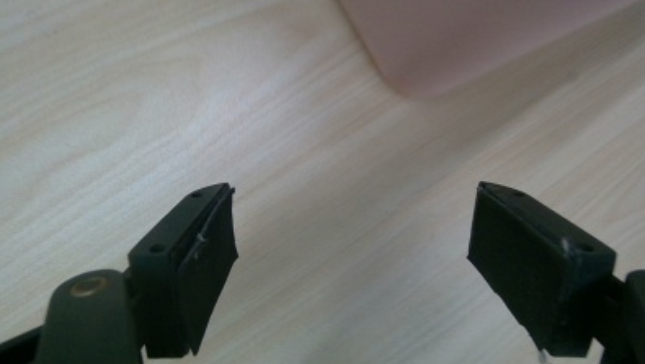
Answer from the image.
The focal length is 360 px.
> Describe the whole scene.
Two black gripper fingers come in from the lower left and lower right, held apart with nothing between them. Below them is a pale surface with a wood grain pattern. Part of a smooth, dull pink object with a rounded corner is visible at the top right.
> Find the distance between the surface at x=17, y=72 and the spot at x=477, y=36. In mm, please.
~212mm
> Is the surface at x=17, y=72 nearer to the camera than the spot at x=477, y=36, or the other way round?
The surface at x=17, y=72, it seems.
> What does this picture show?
It shows an open black gripper over a pale wood-grain surface, with part of a pinkish object at the top edge.
> Which has the larger distance to the camera, the surface at x=26, y=227 or the surface at x=162, y=235?
The surface at x=26, y=227, by depth.
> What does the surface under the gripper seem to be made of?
It seems to be made of light-coloured wood or a wood-look laminate.
> what depth is the surface at x=296, y=93 at
In mm, please.
165mm or so.
